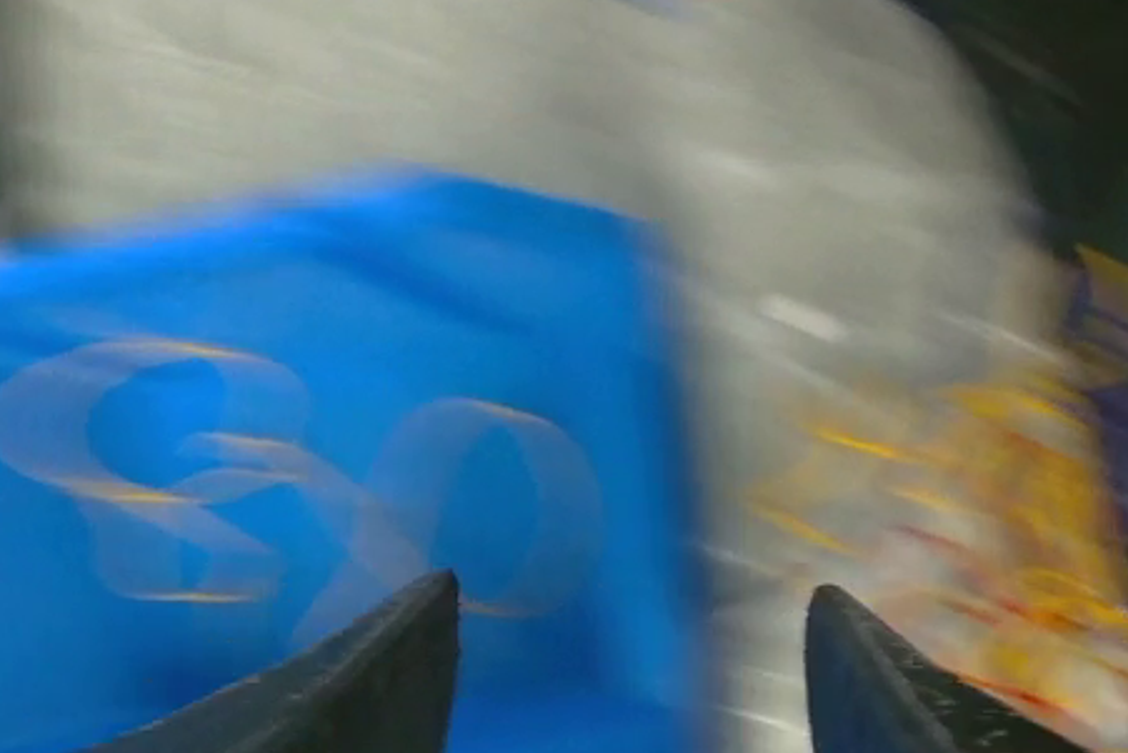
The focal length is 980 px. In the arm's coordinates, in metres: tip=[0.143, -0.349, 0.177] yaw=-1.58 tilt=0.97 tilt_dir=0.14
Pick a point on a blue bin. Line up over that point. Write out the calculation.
Blue bin: at (168, 446)
Where the gripper would land: (769, 582)
Error right in the image ≈ -0.222 m
Error up in the image ≈ 0.046 m
Image right, in the arm's axes = (cos(yaw), sin(yaw)) = (cos(-1.58), sin(-1.58)) = (-0.009, -1.000)
Image up, in the arm's axes = (-sin(yaw), cos(yaw)) = (1.000, -0.009)
Move = error right × image right + error up × image up = -0.222 × (-0.009, -1.000) + 0.046 × (1.000, -0.009) = (0.048, 0.222) m
New position = tip + move = (0.143, -0.349) + (0.048, 0.222) = (0.191, -0.127) m
Length of the move = √(0.048² + 0.222²) = 0.227 m
Lined up before the move (within 0.02 m)? 0.227 ≥ 0.02, so no
